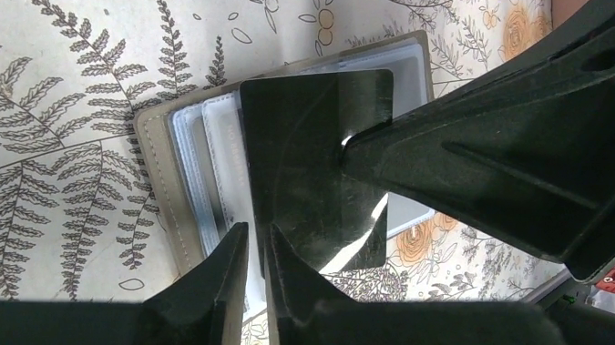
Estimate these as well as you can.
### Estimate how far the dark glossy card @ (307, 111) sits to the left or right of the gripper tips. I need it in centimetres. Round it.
2 right

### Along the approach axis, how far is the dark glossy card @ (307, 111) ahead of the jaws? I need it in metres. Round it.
0.03

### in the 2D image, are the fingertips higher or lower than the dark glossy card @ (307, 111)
lower

